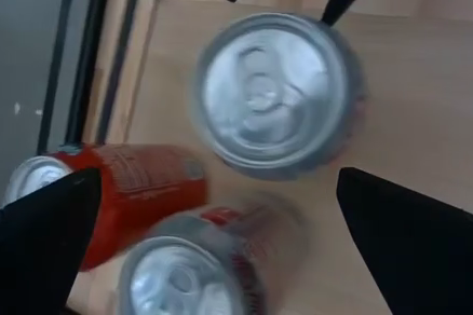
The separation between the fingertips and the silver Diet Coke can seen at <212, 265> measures 32 mm.
